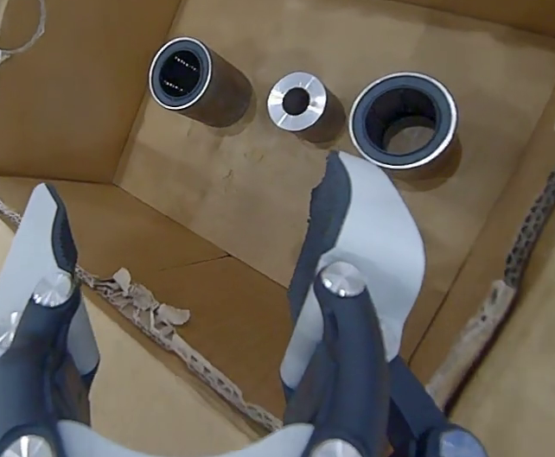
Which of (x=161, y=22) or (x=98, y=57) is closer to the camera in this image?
(x=98, y=57)

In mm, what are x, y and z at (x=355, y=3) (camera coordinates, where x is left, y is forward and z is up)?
(-56, 290, 161)

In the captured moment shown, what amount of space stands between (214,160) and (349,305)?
10.71 inches

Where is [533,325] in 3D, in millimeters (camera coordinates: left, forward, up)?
(-74, 133, -28)

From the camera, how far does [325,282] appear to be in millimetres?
85

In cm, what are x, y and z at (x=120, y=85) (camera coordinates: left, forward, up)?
(13.5, 32.6, 12.2)

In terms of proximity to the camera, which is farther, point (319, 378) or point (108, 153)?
point (108, 153)

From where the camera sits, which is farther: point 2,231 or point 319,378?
point 2,231

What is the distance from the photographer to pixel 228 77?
0.279 m

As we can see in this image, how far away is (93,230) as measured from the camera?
0.824 feet

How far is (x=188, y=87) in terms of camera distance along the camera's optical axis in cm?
29.1

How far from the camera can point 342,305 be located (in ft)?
0.270

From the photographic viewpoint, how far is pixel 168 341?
0.606ft

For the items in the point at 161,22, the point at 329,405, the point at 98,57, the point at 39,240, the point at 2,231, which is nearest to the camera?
the point at 329,405

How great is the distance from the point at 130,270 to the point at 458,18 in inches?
10.16

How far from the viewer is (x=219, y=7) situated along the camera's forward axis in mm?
329

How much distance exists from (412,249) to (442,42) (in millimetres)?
233

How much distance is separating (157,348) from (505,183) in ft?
0.729

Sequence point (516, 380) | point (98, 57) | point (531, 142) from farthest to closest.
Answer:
1. point (98, 57)
2. point (531, 142)
3. point (516, 380)

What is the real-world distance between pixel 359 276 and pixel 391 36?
250 millimetres

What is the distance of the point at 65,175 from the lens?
316 mm

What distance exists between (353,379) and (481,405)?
0.086m

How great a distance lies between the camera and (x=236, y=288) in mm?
276
